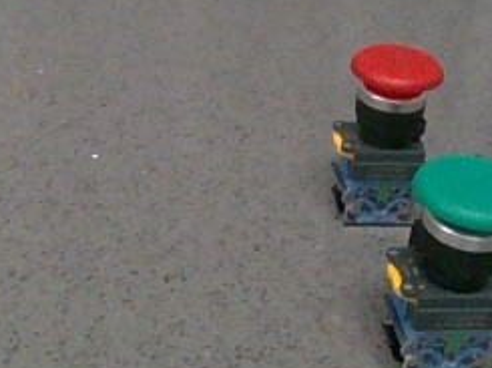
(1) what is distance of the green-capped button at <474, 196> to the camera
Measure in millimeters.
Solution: 259
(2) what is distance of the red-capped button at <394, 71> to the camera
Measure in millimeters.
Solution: 338
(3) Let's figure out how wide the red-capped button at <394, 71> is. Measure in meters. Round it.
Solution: 0.04
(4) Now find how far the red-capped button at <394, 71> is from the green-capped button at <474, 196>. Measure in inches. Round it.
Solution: 4
